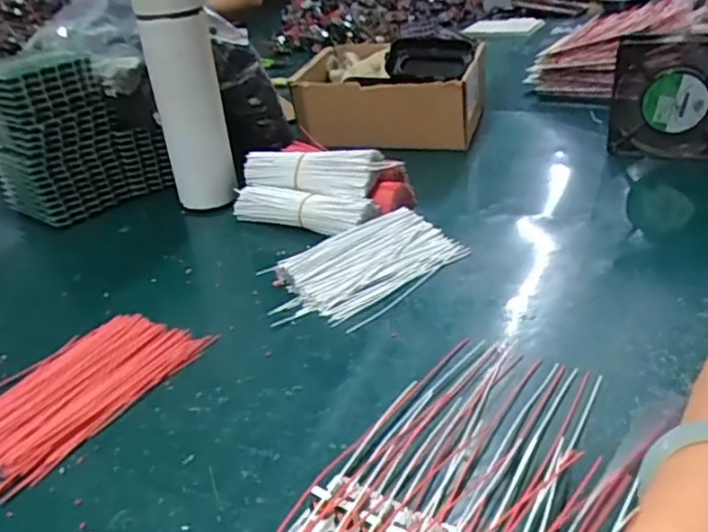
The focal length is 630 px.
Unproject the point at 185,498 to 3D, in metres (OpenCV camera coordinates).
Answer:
(-0.091, 0.126, 0.339)

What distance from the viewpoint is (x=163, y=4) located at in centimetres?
56.4

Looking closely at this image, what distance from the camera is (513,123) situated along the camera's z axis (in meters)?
0.802

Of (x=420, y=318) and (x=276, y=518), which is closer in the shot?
(x=276, y=518)

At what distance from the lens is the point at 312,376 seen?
41.8 cm

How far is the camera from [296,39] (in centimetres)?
135.4

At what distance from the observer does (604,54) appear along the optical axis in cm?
81.6

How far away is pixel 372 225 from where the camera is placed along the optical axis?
0.564 metres

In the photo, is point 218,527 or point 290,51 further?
point 290,51

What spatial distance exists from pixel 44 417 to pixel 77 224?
1.062 feet

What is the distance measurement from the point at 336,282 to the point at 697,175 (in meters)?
0.400

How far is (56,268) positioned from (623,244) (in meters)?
0.503

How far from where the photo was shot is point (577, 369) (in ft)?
1.294

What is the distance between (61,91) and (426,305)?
1.385 feet

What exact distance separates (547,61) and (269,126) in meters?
0.401

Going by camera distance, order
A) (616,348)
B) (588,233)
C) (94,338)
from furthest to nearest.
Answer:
(588,233) > (94,338) > (616,348)

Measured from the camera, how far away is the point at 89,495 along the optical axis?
0.341 meters

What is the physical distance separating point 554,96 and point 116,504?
0.797 metres

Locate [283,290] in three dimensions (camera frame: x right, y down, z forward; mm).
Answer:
(-58, 20, 520)

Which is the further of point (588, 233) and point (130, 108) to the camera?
point (130, 108)

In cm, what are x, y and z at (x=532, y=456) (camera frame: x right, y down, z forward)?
(9.5, 10.2, 33.5)

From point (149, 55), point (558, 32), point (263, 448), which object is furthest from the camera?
point (558, 32)

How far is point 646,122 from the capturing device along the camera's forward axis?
646mm
